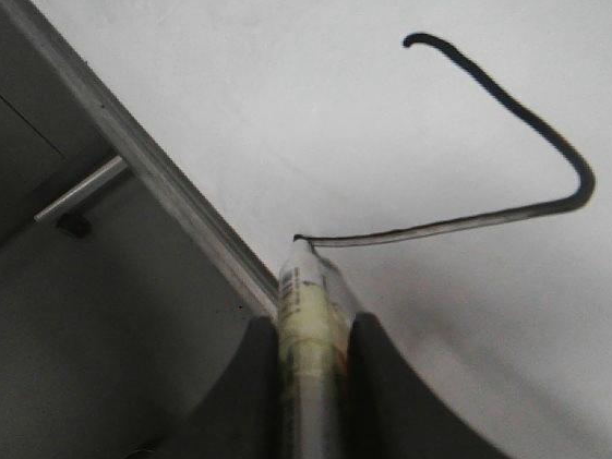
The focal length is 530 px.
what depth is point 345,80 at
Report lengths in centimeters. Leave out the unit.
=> 15.0
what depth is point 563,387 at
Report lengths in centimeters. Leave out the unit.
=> 13.0
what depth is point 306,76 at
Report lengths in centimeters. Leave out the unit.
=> 15.9
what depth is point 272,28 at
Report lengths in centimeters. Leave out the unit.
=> 16.3
